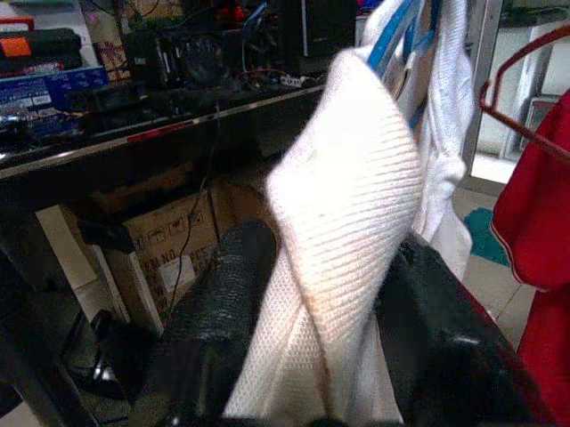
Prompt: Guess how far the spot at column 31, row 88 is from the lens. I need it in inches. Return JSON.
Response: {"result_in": 31.6}

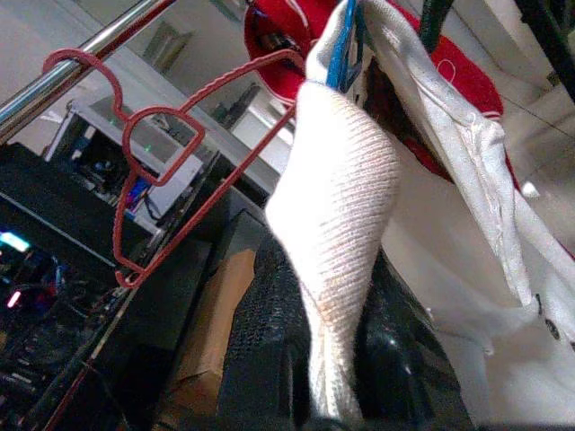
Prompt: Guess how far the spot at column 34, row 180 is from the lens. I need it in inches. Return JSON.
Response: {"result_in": 35.9}

